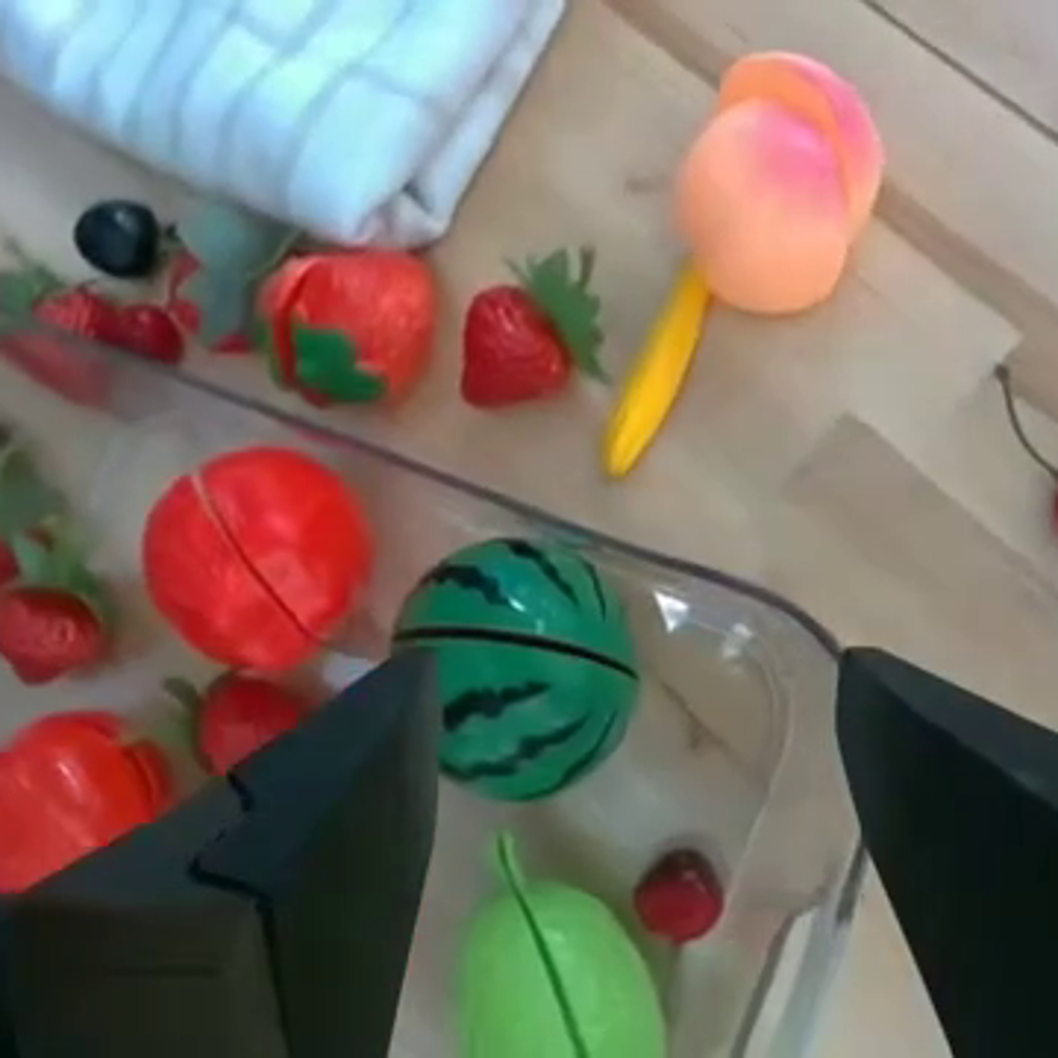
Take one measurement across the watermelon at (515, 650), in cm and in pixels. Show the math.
Actual span ≈ 5.9 cm
Opposite edges: (472, 547), (572, 782)
Span in the image = √((572 − 472)² + (782 − 547)²) = 255 px
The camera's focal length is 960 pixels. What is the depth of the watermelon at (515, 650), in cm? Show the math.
Distance = focal length × actual span ÷ span in the image = 960 × 5.9 ÷ 255 = 22.2 cm
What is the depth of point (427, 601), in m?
0.221
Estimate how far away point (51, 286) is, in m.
0.302
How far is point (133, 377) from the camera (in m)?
0.303
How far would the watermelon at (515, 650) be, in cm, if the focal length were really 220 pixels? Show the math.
Distance = focal length × actual span ÷ span in the image = 220 × 5.9 ÷ 255 = 5.1 cm
